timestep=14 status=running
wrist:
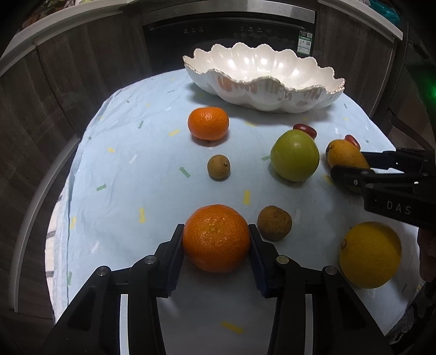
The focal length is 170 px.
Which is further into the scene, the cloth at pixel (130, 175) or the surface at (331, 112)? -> The surface at (331, 112)
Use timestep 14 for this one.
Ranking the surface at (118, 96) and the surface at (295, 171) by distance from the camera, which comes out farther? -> The surface at (118, 96)
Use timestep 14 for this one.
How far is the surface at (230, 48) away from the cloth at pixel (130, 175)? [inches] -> 13.9 inches
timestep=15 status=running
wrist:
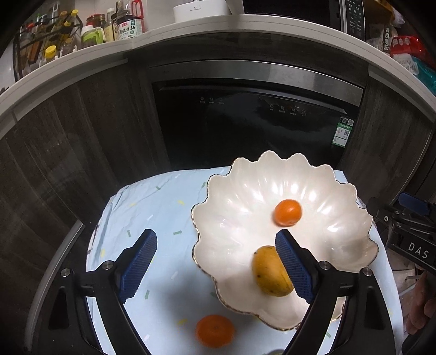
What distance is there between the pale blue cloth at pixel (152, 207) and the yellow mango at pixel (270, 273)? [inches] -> 9.1 inches
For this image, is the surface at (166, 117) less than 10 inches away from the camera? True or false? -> False
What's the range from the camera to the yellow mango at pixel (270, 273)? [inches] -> 7.0 inches
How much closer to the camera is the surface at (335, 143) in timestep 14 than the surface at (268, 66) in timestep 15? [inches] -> 5.8 inches
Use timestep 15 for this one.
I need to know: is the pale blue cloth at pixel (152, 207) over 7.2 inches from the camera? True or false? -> True
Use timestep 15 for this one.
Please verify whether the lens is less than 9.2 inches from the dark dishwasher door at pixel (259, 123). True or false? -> False
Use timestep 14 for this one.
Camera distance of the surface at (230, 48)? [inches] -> 11.5 inches
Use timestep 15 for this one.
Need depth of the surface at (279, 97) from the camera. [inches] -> 13.5 inches
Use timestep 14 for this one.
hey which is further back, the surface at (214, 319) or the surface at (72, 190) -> The surface at (72, 190)
